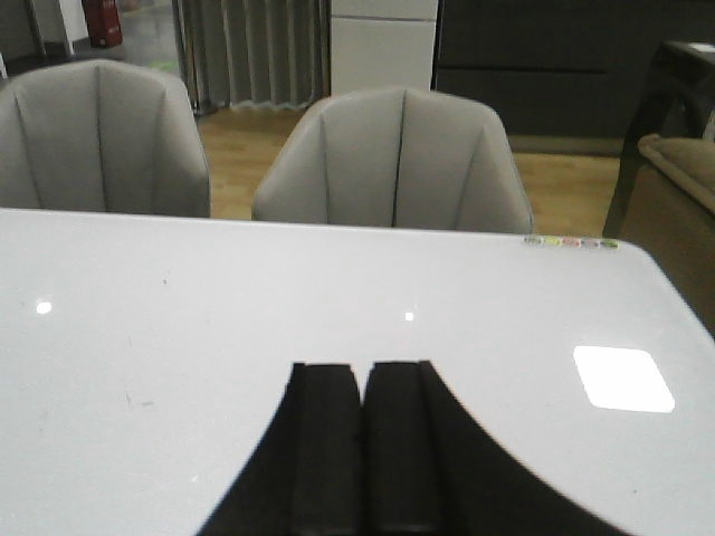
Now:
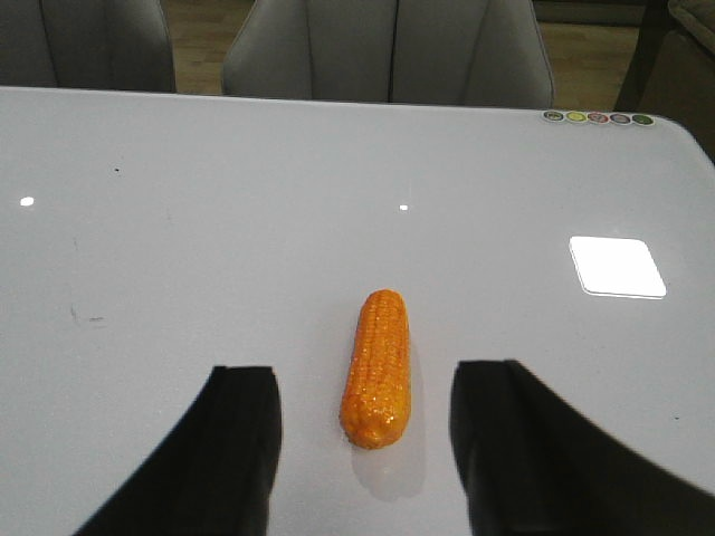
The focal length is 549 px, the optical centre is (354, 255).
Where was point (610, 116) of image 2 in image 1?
[581, 241]
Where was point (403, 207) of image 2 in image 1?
[405, 315]
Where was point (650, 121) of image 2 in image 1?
[616, 245]
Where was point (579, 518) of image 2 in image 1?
on the gripper
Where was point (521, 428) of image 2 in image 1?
on the gripper
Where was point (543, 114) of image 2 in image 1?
[524, 239]
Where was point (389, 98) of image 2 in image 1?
[393, 223]
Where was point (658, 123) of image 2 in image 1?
[622, 247]
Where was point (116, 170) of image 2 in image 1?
[164, 282]
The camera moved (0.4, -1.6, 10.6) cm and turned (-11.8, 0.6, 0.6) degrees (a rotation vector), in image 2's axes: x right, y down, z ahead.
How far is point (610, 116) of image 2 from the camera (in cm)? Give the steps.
In image 1: (581, 241)
Lens distortion: small
Corrected for the turn = (581, 241) rotated by (11.8, -0.6, -0.6) degrees = (580, 123)
Shift in x = 580 - 610 = -30 px
Pixels from centre = 580 - 354 = 226 px
Depth = (focal length * move right - pixels from centre * move ahead) / shift = (549 * 0.4 - 226 * 10.6) / (-30) = (219.6 - 2395.6) / (-30) = -2176 / (-30) = 72.5 cm
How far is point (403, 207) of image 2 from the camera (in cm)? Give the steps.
In image 1: (405, 315)
Lens distortion: small
Corrected for the turn = (405, 315) rotated by (11.8, -0.6, -0.6) degrees = (399, 201)
Shift in y = 201 - 207 = -6 px, too small to triangulate
Depth by eye ~ 57.2 cm
